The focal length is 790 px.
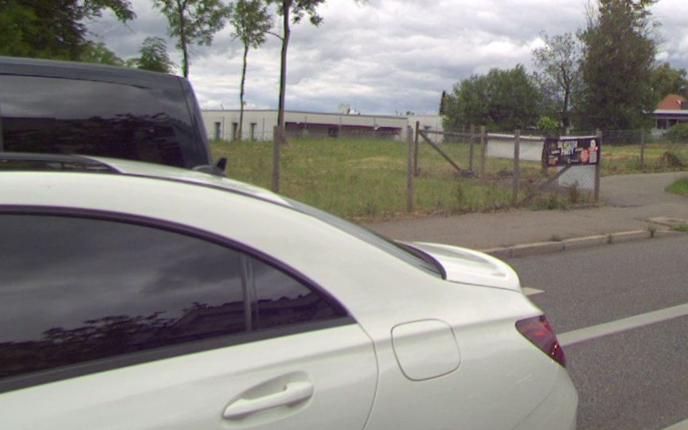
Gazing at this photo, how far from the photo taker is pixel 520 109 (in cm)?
5550

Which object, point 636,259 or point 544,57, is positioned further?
point 544,57

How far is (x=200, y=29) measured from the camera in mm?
39173

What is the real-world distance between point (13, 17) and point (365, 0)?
48.6 feet

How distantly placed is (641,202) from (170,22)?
29629 mm

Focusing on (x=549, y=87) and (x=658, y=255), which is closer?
(x=658, y=255)

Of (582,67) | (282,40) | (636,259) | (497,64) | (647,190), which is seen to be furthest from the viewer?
(582,67)

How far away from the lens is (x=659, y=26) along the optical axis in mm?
60676

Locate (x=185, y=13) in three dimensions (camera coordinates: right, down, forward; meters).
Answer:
(-7.83, -9.73, 39.89)

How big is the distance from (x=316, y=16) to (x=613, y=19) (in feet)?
106

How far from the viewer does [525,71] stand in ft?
181

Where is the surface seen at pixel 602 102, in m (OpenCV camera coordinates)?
(19.75, -8.10, 57.60)

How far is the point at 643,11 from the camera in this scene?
62.8 metres

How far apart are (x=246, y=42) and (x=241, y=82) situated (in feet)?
6.71

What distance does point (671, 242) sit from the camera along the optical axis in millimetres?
10352

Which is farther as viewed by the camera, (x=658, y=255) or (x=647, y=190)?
(x=647, y=190)

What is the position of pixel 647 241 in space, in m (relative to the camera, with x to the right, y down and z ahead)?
(4.15, 0.37, 10.46)

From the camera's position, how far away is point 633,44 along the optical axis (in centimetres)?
5635

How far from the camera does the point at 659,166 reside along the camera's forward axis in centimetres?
2362

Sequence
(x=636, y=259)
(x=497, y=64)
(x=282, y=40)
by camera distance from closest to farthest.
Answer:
(x=636, y=259) < (x=282, y=40) < (x=497, y=64)

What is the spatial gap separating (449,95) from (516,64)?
17.7ft

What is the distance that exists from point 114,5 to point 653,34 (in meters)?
53.2

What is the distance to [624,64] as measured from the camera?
5593 centimetres
